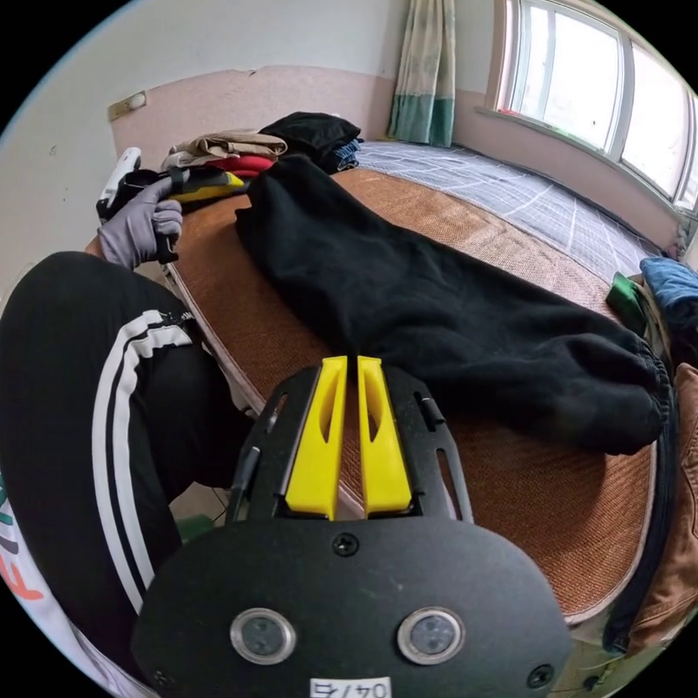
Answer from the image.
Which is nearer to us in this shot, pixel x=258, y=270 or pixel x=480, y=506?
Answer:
pixel x=480, y=506
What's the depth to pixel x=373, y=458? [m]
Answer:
0.069
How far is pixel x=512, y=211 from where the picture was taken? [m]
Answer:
0.560
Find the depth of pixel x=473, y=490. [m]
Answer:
0.156
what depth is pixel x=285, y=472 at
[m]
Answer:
0.065
